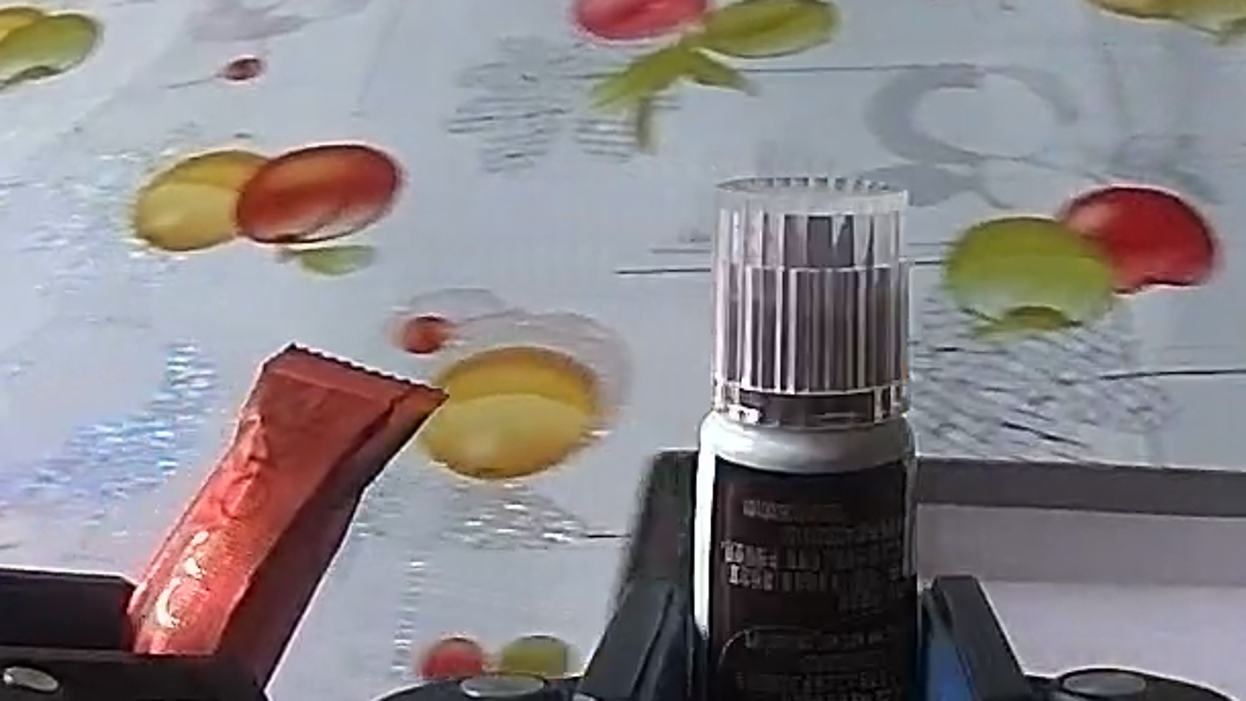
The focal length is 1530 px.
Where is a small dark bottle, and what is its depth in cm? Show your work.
Pixel: (807, 587)
Edges: (693, 610), (916, 610)
Span in pixels = 916 - 693 = 223 px
Actual span: about 1.9 cm
Depth = focal length * actual span / span in pixels = 1530 * 1.9 / 223 = 13.0 cm
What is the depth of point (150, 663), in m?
0.197
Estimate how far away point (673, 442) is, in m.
0.426
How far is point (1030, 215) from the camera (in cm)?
50.2
